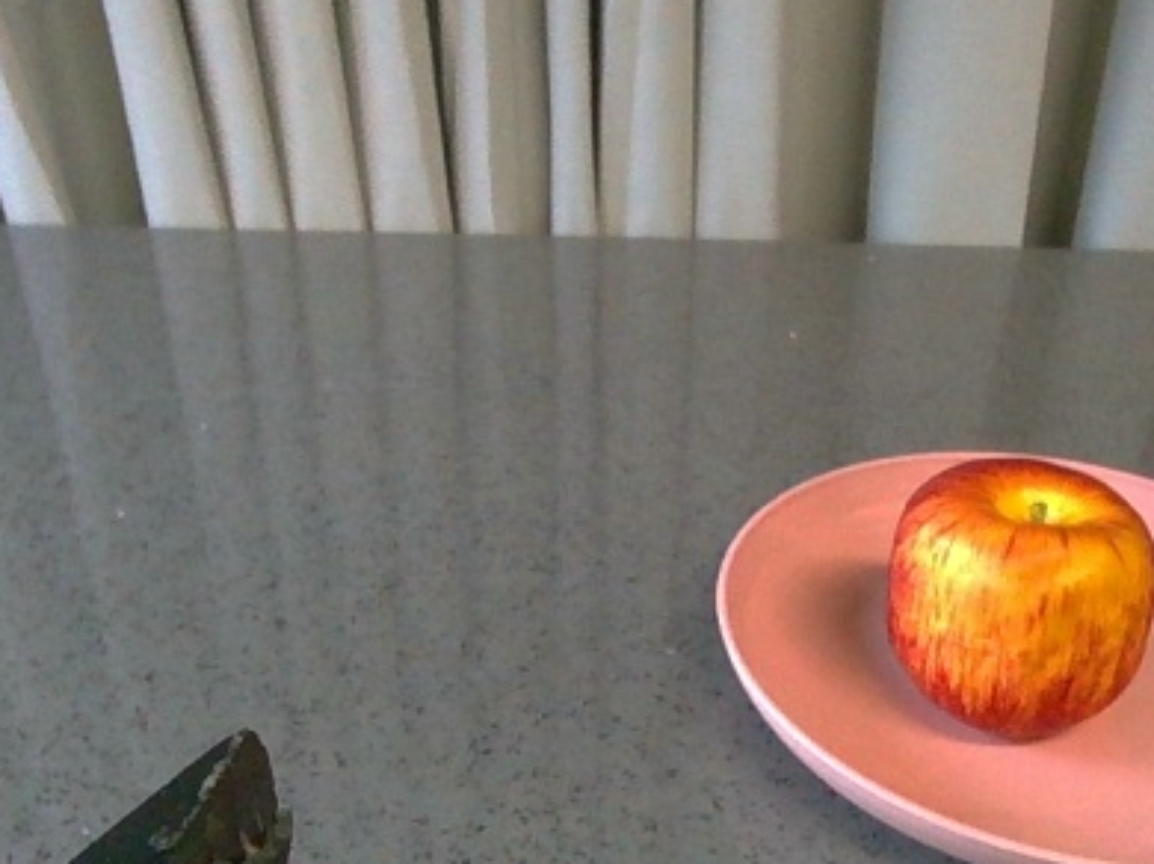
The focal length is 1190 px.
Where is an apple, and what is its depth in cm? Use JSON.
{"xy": [1022, 563], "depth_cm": 29.1}
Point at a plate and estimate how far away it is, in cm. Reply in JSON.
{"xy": [1140, 800], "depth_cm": 30.8}
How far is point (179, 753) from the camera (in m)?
0.325
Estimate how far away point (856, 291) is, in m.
0.665
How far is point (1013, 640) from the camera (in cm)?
29.4
